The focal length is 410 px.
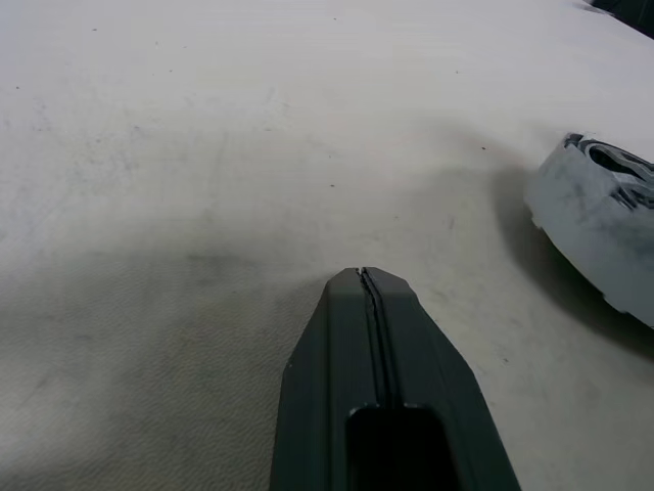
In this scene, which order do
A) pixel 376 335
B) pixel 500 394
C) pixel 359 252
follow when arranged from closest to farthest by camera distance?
1. pixel 376 335
2. pixel 500 394
3. pixel 359 252

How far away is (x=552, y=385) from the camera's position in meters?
0.101

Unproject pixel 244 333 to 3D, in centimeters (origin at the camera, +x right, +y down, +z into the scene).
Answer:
(-1.9, 2.0, 9.4)

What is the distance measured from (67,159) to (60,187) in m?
0.012

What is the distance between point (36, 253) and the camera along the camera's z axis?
95 millimetres

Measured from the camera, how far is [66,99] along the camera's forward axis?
0.442 feet

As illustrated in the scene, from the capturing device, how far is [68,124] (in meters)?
0.127

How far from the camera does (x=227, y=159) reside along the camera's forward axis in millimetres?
135

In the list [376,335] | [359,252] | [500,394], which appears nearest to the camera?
[376,335]

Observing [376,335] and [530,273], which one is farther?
[530,273]

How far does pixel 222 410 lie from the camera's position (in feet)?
0.266

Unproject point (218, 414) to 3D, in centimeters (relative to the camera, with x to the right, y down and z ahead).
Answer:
(-2.2, 3.4, 8.0)

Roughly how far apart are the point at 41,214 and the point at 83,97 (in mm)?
57

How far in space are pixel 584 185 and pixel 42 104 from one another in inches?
6.77

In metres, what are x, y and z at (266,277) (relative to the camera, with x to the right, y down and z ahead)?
(-0.016, 0.008, 0.106)

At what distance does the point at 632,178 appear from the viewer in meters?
0.115

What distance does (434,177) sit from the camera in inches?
6.15

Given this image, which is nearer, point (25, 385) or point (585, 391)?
point (25, 385)

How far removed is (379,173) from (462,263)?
0.046 m

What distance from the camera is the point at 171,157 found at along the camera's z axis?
0.422 feet

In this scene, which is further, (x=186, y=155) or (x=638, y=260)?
(x=186, y=155)

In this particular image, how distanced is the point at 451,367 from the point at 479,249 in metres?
0.075

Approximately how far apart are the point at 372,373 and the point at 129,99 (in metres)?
0.134
